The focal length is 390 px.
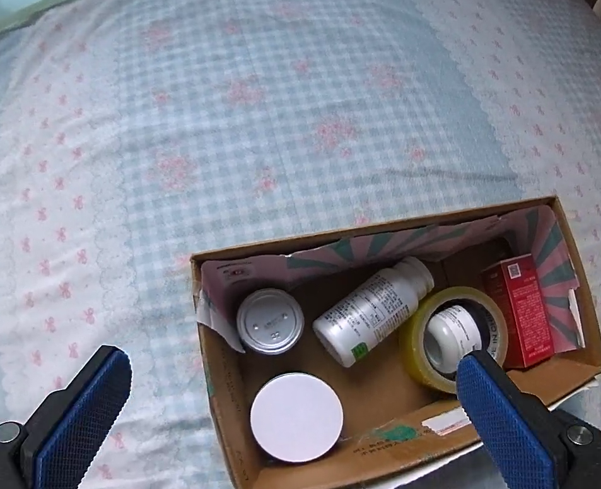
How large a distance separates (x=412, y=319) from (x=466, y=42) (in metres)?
0.399

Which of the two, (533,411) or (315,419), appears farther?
(315,419)

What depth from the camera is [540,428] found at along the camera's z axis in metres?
0.069

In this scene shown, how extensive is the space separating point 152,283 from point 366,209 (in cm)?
21.6

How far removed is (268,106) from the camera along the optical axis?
0.401m

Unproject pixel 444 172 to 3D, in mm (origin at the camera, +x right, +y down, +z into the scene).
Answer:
(155, -77, 393)

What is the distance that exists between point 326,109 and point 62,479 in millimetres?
404

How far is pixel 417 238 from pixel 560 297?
0.159 m

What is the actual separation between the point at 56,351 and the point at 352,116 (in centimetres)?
39.1

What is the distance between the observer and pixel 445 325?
305mm

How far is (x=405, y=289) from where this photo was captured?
12.23 inches

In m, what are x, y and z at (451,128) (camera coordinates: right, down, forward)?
(0.174, -0.134, 0.411)

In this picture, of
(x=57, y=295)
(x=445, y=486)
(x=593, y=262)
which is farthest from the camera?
(x=593, y=262)

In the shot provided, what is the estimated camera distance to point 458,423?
25.7cm

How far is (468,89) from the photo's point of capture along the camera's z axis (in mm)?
431

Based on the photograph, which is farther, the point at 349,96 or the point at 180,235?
the point at 349,96

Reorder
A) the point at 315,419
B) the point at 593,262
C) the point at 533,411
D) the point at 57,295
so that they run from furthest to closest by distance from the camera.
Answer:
the point at 593,262 > the point at 57,295 > the point at 315,419 > the point at 533,411

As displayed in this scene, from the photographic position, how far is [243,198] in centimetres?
37.0

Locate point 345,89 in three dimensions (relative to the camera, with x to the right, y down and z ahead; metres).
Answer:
(0.052, -0.175, 0.415)

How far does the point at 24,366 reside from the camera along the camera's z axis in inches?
11.95

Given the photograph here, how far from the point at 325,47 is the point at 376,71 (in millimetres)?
69

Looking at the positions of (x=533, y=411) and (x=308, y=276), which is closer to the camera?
(x=533, y=411)

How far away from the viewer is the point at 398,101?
16.29 inches
